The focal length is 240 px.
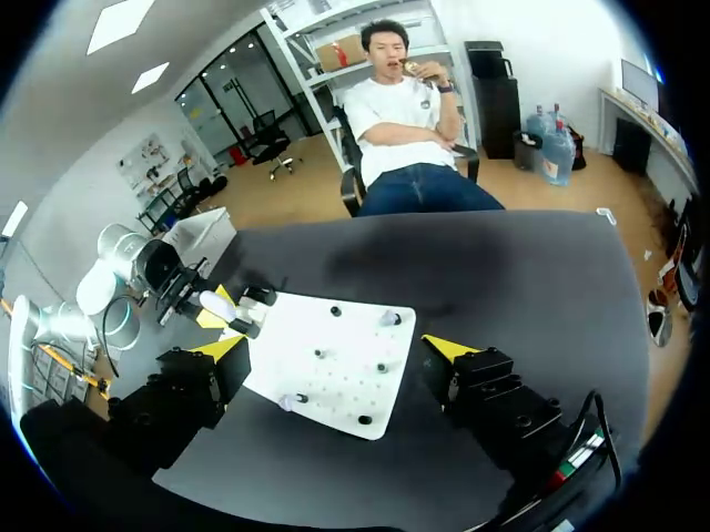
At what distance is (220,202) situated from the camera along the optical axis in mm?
3351

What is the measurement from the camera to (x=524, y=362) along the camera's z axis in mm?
174

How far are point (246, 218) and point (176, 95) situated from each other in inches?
152.99

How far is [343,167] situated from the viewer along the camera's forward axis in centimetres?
204.2

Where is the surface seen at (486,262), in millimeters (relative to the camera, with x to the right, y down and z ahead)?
(193, 5, 273)

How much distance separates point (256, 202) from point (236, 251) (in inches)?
92.90

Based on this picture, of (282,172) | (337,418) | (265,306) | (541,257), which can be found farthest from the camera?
(282,172)

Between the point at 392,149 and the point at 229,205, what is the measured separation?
287.1 cm

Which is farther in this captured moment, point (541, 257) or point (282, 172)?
point (282, 172)

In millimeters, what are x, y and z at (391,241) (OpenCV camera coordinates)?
(77, -27, 365)

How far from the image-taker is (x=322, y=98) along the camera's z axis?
2.016 meters

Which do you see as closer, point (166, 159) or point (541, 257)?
point (541, 257)

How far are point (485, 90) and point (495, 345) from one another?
1.975 metres

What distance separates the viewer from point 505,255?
0.265 meters

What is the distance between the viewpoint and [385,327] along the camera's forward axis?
267 mm

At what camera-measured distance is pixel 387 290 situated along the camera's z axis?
308 mm

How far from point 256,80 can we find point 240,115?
0.838 meters

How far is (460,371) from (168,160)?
5227 mm

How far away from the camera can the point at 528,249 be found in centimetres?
25.2

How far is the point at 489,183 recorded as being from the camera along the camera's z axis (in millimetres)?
1437

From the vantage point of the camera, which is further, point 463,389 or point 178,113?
point 178,113

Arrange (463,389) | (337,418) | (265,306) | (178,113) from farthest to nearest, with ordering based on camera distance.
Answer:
(178,113), (265,306), (337,418), (463,389)

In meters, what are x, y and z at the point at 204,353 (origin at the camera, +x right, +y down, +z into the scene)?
(-0.054, 0.037, 0.076)
